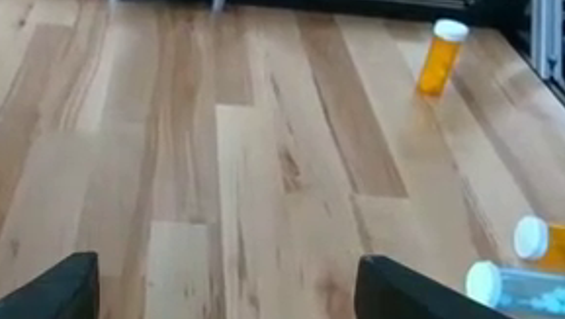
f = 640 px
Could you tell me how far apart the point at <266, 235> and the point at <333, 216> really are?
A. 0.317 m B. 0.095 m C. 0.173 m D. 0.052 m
D
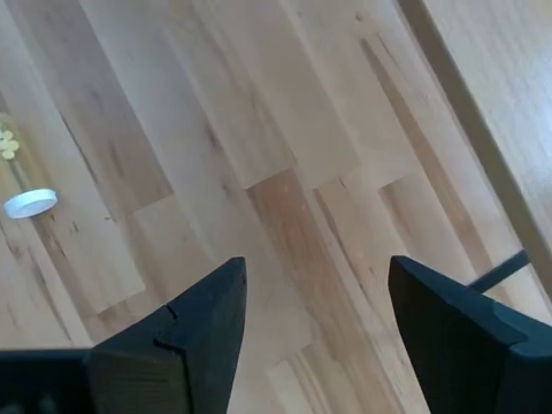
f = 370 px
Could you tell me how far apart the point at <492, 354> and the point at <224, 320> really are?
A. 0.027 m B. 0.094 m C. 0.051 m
C
